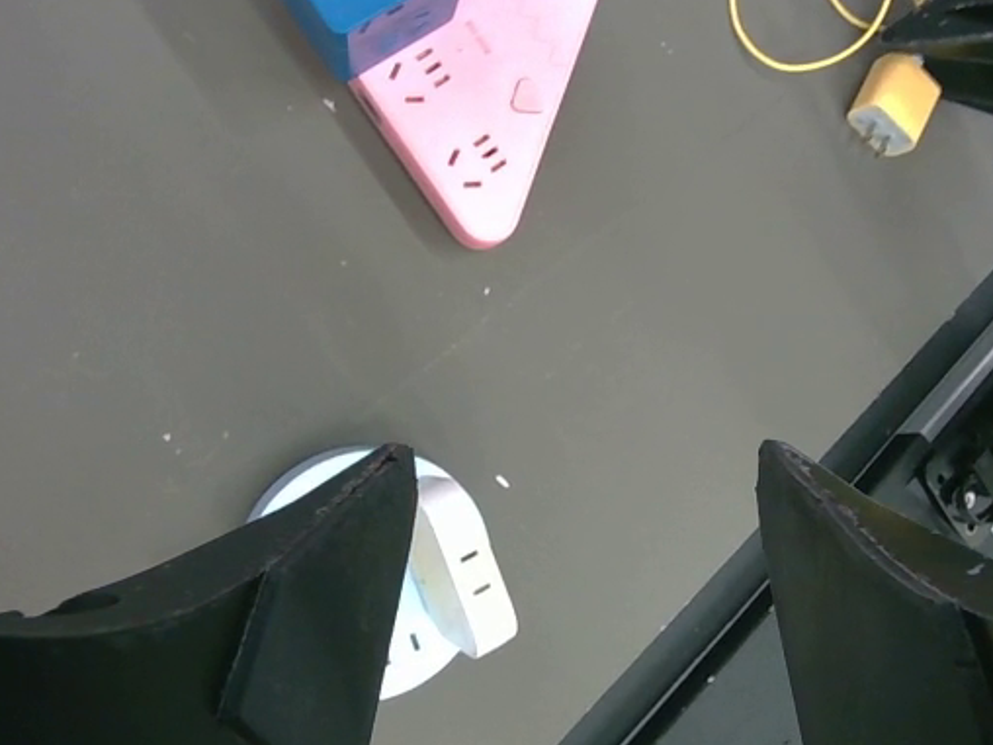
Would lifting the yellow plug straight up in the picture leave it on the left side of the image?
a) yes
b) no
b
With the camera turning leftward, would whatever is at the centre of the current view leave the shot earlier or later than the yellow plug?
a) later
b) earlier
a
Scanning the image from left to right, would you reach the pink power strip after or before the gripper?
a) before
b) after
a
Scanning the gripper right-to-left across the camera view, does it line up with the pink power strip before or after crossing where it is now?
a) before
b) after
b
